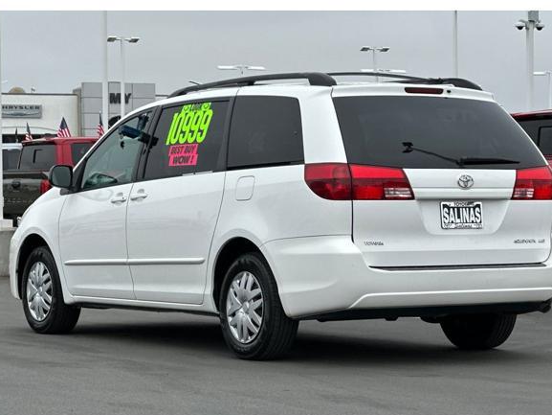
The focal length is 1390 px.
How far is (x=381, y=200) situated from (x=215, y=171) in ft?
4.69

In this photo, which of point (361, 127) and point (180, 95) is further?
point (180, 95)

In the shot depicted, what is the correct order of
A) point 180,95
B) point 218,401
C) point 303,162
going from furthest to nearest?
point 180,95
point 303,162
point 218,401

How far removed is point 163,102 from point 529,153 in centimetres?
285

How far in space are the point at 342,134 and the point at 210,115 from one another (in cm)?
141

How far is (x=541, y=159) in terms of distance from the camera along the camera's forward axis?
9.40m

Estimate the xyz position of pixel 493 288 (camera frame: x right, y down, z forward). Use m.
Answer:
(1.39, 0.51, 8.90)

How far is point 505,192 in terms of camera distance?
29.6 ft

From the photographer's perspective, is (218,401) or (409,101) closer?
(218,401)

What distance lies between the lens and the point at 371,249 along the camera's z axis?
337 inches

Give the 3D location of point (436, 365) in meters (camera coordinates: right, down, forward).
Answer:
(1.06, 1.04, 9.15)

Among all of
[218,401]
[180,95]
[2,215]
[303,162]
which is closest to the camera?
[218,401]

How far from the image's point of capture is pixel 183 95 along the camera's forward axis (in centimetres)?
1036

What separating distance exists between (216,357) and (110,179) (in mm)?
2030

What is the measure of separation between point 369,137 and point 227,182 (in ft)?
3.62

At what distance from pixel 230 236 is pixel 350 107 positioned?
1.17 metres

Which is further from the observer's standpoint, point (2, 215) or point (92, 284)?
point (2, 215)

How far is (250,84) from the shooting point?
384 inches

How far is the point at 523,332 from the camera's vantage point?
11.7m

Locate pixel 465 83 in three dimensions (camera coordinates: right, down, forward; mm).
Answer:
(1320, -860, 9693)

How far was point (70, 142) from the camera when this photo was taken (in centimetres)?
2327

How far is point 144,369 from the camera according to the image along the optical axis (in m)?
8.88

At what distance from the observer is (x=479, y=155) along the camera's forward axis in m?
9.03
